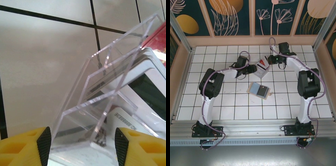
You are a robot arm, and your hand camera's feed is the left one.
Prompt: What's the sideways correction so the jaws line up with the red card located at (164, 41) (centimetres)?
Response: 6.0 cm right.

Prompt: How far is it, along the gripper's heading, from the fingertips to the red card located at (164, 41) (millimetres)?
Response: 34 mm.

